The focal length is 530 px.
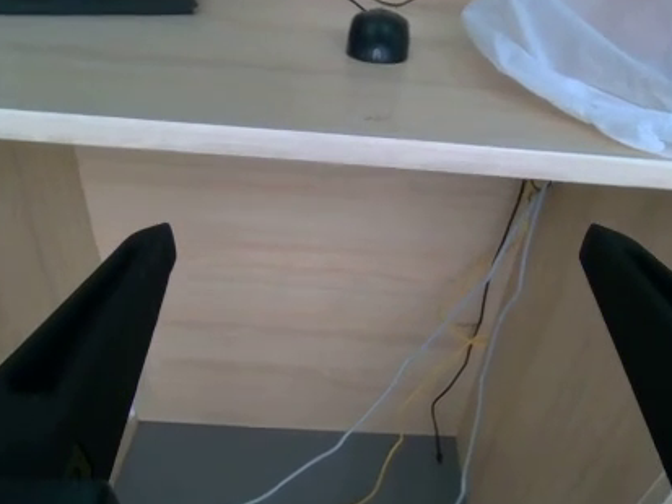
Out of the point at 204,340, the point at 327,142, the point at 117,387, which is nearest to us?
the point at 117,387

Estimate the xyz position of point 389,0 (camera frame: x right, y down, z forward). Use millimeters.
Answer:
(62, -277, 585)

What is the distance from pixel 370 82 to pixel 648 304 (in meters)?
0.294

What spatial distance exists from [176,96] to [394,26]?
18.7 cm

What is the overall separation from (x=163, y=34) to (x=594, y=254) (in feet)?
1.303

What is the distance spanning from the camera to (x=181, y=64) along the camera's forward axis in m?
0.367

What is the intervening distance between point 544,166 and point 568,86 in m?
0.064

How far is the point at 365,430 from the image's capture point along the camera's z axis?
1133 millimetres

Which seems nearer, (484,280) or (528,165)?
(528,165)

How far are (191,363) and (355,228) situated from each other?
45.8 centimetres

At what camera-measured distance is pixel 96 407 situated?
0.089 m

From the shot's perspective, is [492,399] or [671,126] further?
[492,399]

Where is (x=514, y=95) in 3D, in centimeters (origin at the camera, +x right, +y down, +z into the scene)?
(12.5, -10.8, 36.1)

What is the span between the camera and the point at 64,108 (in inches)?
11.33

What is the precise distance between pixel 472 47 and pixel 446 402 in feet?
2.590

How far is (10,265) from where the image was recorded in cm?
65.3

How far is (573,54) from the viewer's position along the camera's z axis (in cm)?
31.6

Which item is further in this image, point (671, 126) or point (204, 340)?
point (204, 340)

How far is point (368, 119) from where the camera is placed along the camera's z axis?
0.307 meters

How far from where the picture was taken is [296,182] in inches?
31.69

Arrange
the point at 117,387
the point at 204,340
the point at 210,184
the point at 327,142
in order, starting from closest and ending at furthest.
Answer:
the point at 117,387
the point at 327,142
the point at 210,184
the point at 204,340

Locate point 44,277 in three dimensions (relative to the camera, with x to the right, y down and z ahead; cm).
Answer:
(-39.8, 3.6, 73.1)

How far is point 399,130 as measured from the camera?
295 millimetres
